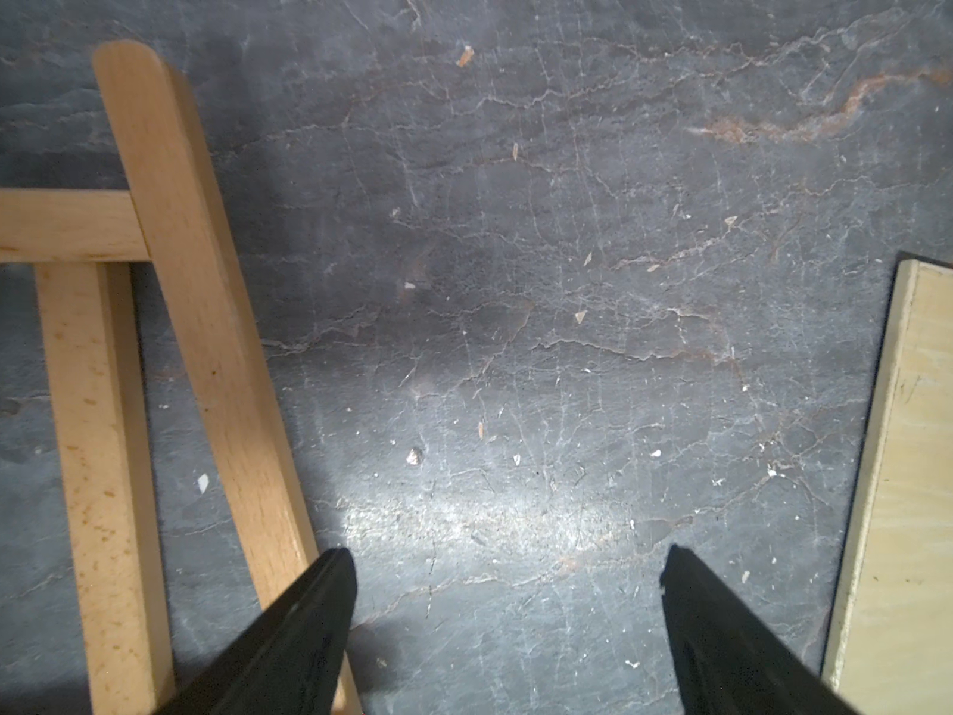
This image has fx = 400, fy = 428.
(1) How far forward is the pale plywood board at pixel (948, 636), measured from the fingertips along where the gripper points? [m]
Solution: 0.078 metres.
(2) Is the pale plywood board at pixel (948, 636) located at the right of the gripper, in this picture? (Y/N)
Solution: Y.
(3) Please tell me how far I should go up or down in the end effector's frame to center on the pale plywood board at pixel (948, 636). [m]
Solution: Down 0.167 metres.
